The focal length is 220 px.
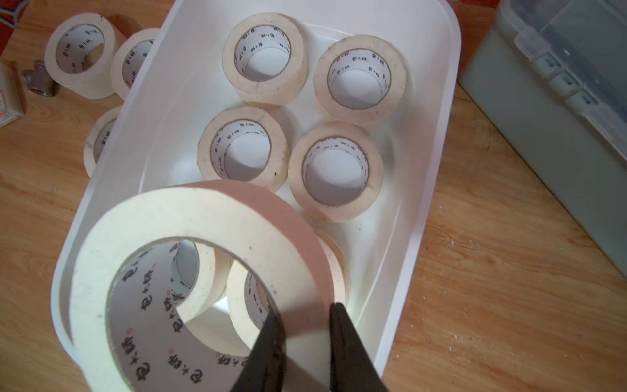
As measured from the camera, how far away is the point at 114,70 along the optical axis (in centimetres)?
32.8

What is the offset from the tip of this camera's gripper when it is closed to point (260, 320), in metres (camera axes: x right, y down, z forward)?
(-0.046, 0.069, 0.121)

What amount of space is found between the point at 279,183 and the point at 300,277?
0.719 ft

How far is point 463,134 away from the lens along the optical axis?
29.9cm

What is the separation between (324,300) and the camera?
0.251 ft

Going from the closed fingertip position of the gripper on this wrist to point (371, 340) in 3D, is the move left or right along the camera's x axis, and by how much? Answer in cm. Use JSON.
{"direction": "right", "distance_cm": 5.9}

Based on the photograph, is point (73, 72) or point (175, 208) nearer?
point (175, 208)

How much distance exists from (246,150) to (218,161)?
43 millimetres

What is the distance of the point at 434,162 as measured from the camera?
20.3 cm

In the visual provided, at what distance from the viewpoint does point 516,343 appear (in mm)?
255

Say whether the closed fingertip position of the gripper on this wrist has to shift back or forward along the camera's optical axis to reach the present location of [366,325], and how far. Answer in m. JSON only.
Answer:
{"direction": "forward", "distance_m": 0.129}

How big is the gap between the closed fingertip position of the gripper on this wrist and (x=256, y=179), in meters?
0.20

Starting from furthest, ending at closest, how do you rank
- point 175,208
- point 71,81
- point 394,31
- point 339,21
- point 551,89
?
point 71,81 → point 339,21 → point 394,31 → point 551,89 → point 175,208

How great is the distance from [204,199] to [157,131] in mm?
276

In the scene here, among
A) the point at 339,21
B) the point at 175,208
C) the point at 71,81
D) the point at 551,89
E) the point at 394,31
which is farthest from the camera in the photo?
the point at 71,81

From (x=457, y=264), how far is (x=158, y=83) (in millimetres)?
429

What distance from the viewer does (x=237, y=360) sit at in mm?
118

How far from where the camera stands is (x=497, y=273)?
26.8 cm

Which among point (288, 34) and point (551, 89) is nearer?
point (551, 89)

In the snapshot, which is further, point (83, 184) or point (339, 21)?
point (83, 184)

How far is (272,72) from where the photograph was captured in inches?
12.89

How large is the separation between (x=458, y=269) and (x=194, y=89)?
1.381ft

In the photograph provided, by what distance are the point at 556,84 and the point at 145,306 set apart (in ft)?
1.09

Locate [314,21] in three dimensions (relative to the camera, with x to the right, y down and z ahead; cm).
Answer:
(1.1, -22.9, 31.8)

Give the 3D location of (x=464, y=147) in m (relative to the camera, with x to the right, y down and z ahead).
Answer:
(0.214, -0.056, 0.296)

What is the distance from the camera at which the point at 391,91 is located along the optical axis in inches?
10.87

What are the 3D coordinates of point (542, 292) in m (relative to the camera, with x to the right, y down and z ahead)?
(0.280, 0.112, 0.260)
